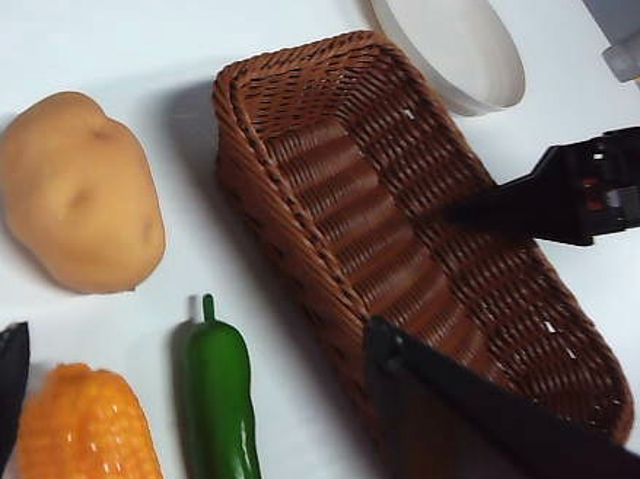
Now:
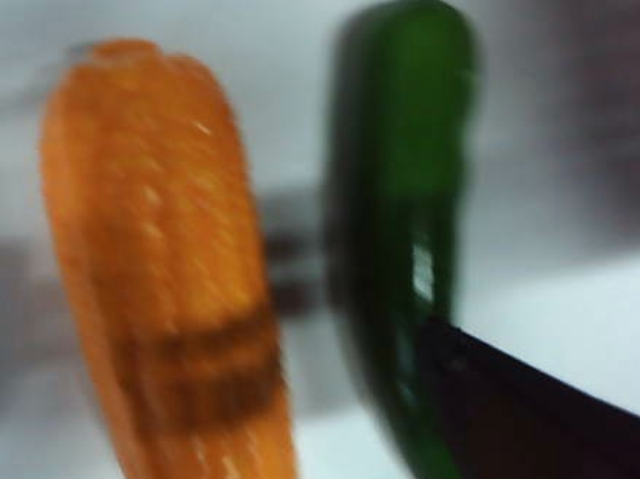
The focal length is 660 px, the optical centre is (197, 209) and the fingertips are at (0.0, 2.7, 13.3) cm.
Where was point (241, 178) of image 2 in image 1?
[150, 439]
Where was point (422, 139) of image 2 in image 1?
[231, 399]
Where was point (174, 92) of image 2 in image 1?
[115, 393]
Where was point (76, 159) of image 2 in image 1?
[67, 441]
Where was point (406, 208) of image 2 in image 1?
[229, 439]
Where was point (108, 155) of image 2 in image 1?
[86, 436]
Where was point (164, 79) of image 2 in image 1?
[110, 387]
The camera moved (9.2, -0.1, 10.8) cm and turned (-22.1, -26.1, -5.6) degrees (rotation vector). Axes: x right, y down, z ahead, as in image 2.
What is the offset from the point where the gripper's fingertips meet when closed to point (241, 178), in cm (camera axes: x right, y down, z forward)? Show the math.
Match in image 1: (150, 439)
Lens distortion: small
Without the rotation = (150, 439) rotated by (22.1, 26.1, 5.6) degrees = (451, 188)
Parallax in x = 451 − 241 = 210 px
Pixels from centre = 451 − 197 = 254 px
Depth = (focal length × move right − pixels from centre × move ahead) ÷ parallax = (660 × 9.2 − 254 × 10.8) ÷ 210 = (6072 − 2743.2) ÷ 210 = 3328.8 ÷ 210 = 15.9 cm
Right of the camera = (x − centre x) × depth ÷ focal length = (241 − 197) × 15.9 ÷ 660 = 1.1 cm
Down from the camera = (y − centre y) × depth ÷ focal length = (178 − 209) × 15.9 ÷ 660 = -0.7 cm
From the fingertips = (right, down, depth) − fingertips = (1.1, -0.7, 15.9) − (0.0, 2.7, 13.3) = (1.1, -3.4, 2.6) cm
Between the fingers? no
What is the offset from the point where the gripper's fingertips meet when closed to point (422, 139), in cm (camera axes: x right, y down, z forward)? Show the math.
Match in image 1: (231, 399)
Lens distortion: small
Without the rotation = (231, 399) rotated by (22.1, 26.1, 5.6) degrees = (550, 161)
Parallax in x = 550 − 422 = 128 px
Pixels from centre = 550 − 197 = 353 px
Depth = (focal length × move right − pixels from centre × move ahead) ÷ parallax = (660 × 9.2 − 353 × 10.8) ÷ 128 = (6072 − 3812.4) ÷ 128 = 2259.6 ÷ 128 = 17.7 cm
Right of the camera = (x − centre x) × depth ÷ focal length = (422 − 197) × 17.7 ÷ 660 = 6.0 cm
Down from the camera = (y − centre y) × depth ÷ focal length = (139 − 209) × 17.7 ÷ 660 = -1.9 cm
From the fingertips = (right, down, depth) − fingertips = (6.0, -1.9, 17.7) − (0.0, 2.7, 13.3) = (6.0, -4.6, 4.4) cm
Between the fingers? no
